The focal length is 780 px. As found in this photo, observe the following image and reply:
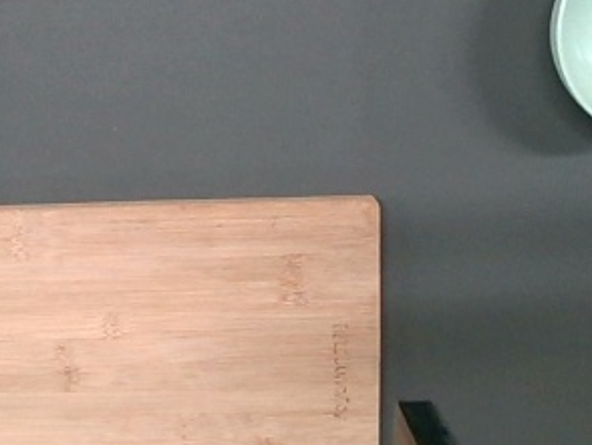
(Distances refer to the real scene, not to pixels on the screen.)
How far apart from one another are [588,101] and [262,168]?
20.5 cm

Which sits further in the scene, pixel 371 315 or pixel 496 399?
pixel 496 399

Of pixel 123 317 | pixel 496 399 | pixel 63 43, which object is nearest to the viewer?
pixel 63 43

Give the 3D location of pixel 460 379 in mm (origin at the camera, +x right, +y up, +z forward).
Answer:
(113, -109, 570)

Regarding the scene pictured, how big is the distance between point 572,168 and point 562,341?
12.2cm

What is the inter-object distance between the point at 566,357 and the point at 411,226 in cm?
14.6

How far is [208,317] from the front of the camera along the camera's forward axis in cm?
53.1

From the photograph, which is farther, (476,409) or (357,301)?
(476,409)

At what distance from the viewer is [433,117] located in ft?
1.713

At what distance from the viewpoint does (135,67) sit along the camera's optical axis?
499mm

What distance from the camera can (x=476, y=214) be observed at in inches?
21.29

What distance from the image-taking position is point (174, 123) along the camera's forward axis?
0.510 m

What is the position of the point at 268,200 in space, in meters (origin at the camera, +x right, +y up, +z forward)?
(-0.019, 0.015, 0.516)

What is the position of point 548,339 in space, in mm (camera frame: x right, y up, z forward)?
(174, -80, 567)

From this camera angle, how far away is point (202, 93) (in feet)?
1.660

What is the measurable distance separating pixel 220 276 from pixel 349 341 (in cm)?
9.8

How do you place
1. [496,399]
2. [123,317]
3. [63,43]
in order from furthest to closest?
1. [496,399]
2. [123,317]
3. [63,43]

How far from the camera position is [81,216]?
0.507m

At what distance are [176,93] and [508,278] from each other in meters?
0.259

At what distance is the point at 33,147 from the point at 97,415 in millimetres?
191

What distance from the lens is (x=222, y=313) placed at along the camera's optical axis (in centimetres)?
53.0

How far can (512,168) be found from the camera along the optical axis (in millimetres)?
535
